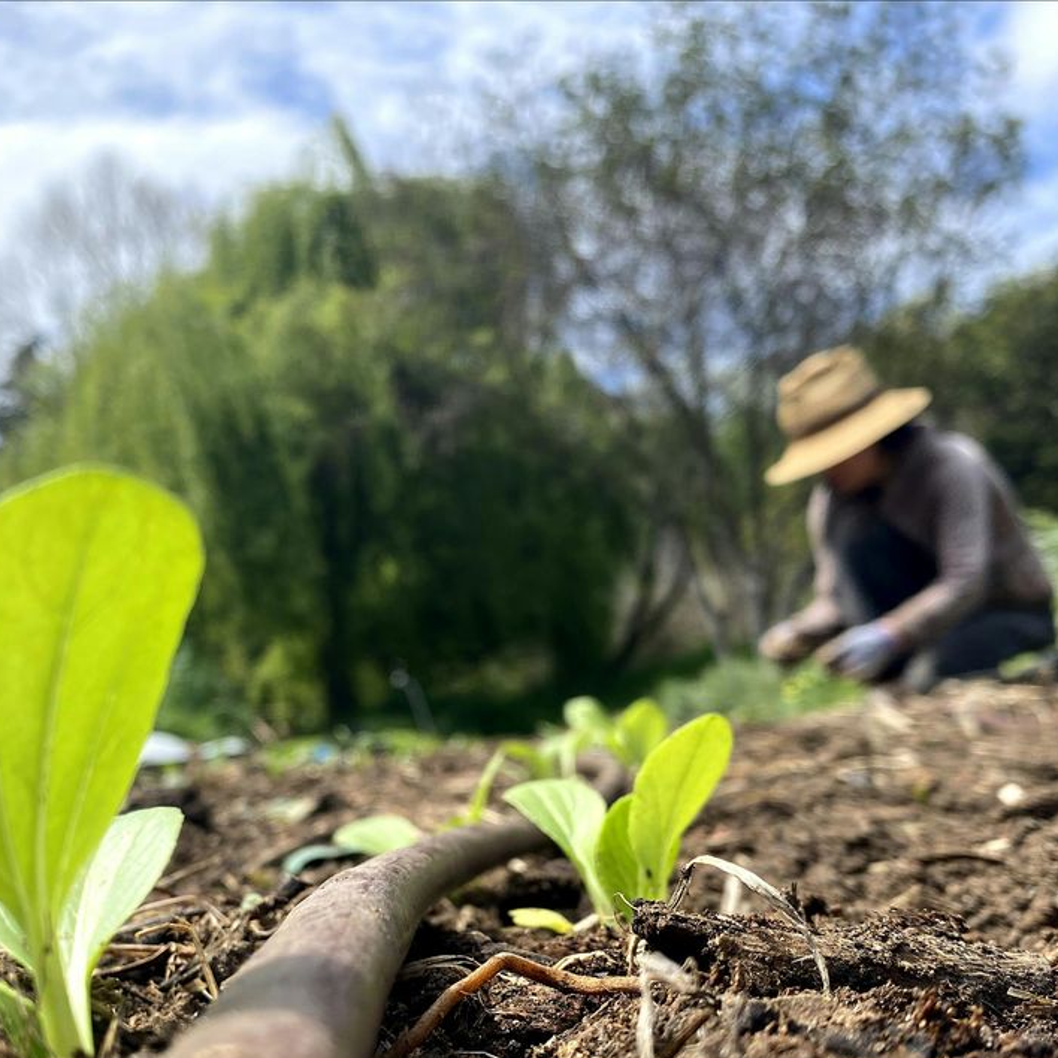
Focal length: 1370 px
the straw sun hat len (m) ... 0.37
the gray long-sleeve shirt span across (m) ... 0.41
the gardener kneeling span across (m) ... 0.59
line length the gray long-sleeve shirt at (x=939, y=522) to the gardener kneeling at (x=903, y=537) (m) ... 0.21
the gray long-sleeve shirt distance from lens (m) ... 2.61
